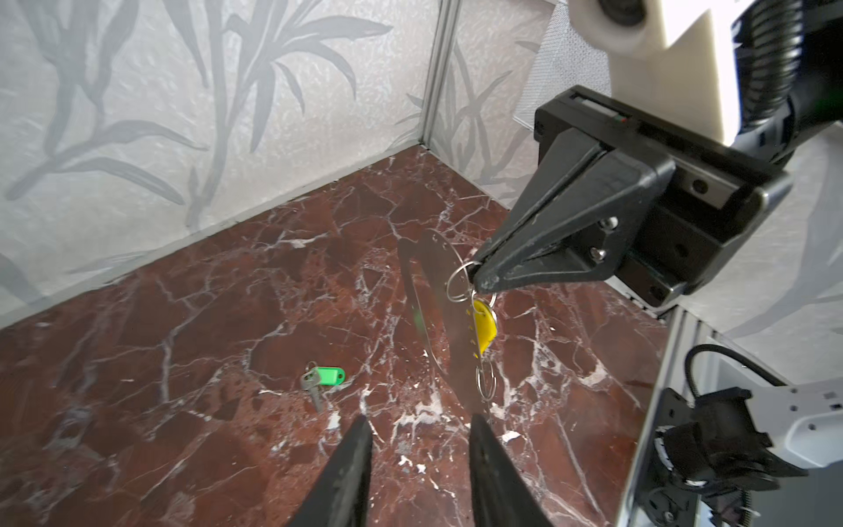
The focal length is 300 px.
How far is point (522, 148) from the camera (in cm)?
71.0
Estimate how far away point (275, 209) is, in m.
0.578
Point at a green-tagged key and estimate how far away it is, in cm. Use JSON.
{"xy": [324, 378], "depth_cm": 41.0}
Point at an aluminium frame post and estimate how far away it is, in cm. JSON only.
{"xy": [434, 77], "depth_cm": 75.1}
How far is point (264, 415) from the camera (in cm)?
37.4
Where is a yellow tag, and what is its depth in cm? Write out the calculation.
Position in the image: (483, 326)
Endpoints: (482, 301), (489, 346)
Size in the image = √((489 - 482)² + (346 - 301)²) = 46 px
True size ≈ 2.3 cm
Distance = focal length × true size / size in the image = 300 × 2.3 / 46 = 15.0 cm
